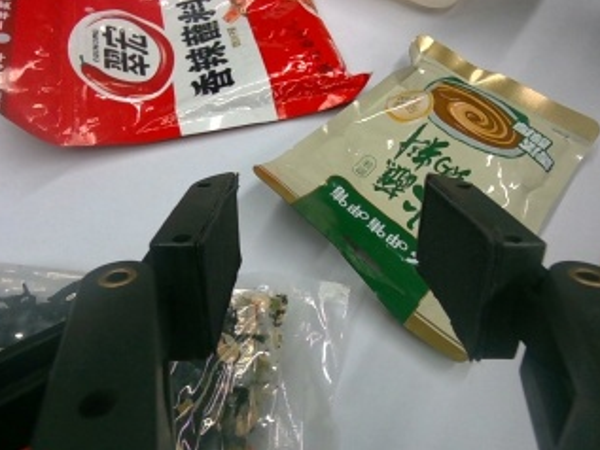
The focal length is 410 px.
The surface at (309, 72) lies at roughly 25 cm from the camera.
From the lens, the surface at (209, 59) is about 27 cm away.
From where the picture was taken, the surface at (44, 363) is about 7 cm away.
Comparing how far the surface at (479, 16) and the surface at (241, 394) are from the camera, the farther is the surface at (479, 16).
The straight-line distance between the surface at (313, 399) and the surface at (479, 16) is 32 cm.
